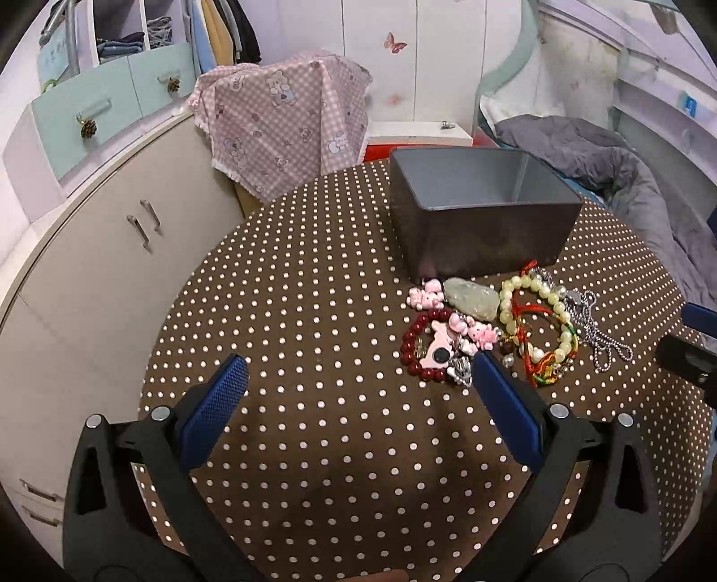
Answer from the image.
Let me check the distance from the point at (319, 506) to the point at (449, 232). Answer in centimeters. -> Around 17.4 cm.
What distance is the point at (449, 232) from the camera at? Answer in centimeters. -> It's 16.5 cm away.
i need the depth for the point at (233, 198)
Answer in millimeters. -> Maybe 1047 mm.
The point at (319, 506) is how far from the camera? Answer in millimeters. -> I'd say 103 mm.
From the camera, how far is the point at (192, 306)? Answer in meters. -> 0.196 m.
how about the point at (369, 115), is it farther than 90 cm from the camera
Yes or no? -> Yes.
